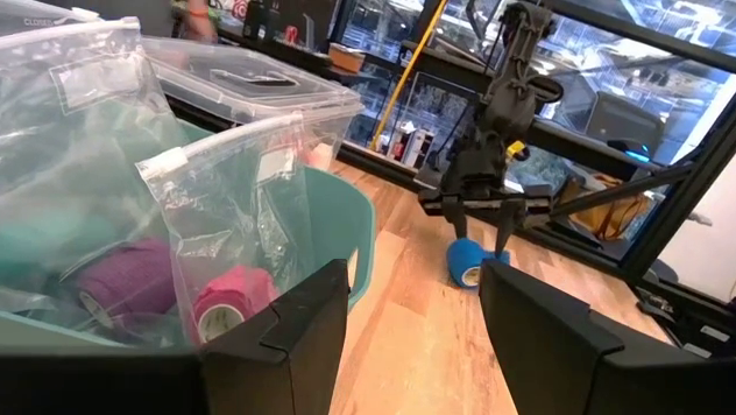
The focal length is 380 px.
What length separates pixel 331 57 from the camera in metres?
2.35

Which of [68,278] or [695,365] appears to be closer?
[695,365]

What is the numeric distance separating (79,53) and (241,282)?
17.8cm

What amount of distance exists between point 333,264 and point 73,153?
0.737ft

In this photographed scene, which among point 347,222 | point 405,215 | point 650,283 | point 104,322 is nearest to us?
point 104,322

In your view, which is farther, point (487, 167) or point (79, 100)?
point (487, 167)

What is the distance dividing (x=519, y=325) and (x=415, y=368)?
0.25m

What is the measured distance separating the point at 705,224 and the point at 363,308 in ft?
11.53

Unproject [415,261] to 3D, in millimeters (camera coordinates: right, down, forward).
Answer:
(57, 66, 458)

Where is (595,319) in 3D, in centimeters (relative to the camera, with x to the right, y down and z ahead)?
(4.1, 2.0, 6.7)

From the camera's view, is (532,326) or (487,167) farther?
(487,167)

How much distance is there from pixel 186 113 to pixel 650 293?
0.81 meters

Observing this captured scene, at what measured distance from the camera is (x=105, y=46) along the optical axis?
253mm

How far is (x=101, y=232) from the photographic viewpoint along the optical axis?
0.24 meters

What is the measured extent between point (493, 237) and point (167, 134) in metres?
0.50

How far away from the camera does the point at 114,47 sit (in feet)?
0.85

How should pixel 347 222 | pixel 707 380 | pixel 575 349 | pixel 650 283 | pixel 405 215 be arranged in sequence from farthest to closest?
pixel 650 283 → pixel 405 215 → pixel 347 222 → pixel 575 349 → pixel 707 380

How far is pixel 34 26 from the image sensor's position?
223 millimetres

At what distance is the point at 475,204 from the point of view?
1.721 feet

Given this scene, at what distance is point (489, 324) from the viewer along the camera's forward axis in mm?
96

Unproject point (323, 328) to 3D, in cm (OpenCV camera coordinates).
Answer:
(-0.9, 2.5, 7.7)

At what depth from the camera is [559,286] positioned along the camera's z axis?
0.56m

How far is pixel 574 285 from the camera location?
22.77 inches
